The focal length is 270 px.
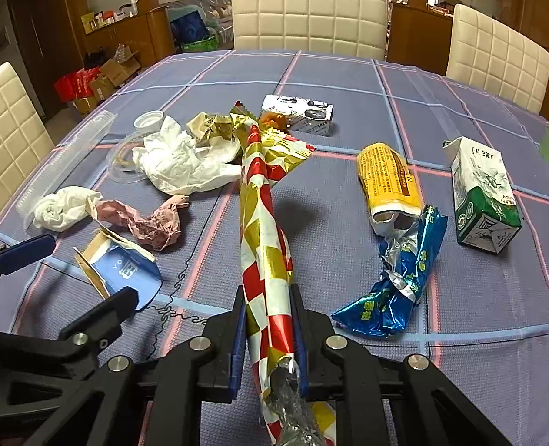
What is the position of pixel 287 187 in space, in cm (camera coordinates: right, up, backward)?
(1.1, 2.9, -21.9)

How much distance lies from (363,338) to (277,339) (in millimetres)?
83

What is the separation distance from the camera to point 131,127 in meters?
0.306

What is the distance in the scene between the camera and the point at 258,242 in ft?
0.328

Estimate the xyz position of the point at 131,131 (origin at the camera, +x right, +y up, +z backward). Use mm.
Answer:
(-186, 121, -300)

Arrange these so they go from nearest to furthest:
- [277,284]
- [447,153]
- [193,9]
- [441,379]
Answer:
[441,379] < [277,284] < [447,153] < [193,9]

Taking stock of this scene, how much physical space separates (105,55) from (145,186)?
2556mm

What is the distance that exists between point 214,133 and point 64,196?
0.513ft

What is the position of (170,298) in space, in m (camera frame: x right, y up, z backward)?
(-0.067, -0.049, -0.160)

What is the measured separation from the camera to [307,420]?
0.066m

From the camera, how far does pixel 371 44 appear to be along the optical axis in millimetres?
528

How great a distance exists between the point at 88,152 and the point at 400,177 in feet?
1.156

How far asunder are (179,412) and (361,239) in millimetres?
164

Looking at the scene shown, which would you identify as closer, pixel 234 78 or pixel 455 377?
pixel 455 377

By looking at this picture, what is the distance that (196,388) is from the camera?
0.060m

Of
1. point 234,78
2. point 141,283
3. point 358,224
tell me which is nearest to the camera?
point 141,283

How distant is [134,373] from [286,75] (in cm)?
43.1

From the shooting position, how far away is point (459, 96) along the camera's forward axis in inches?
14.54

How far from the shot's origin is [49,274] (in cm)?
16.8

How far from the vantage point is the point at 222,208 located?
0.676ft

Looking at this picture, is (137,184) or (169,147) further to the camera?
(137,184)

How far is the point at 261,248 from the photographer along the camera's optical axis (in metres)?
0.099

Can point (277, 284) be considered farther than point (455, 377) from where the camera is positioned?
No
